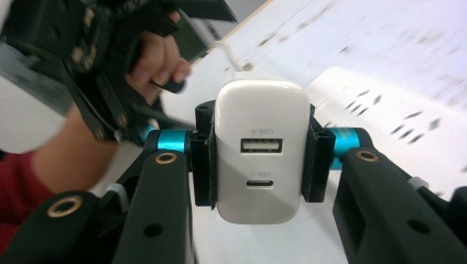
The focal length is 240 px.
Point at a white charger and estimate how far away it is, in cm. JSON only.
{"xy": [261, 113], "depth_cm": 8.8}
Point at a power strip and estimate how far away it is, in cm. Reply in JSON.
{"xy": [415, 128], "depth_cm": 15.2}
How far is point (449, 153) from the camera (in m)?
0.132
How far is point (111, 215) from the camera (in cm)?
6.6
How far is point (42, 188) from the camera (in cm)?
32.8
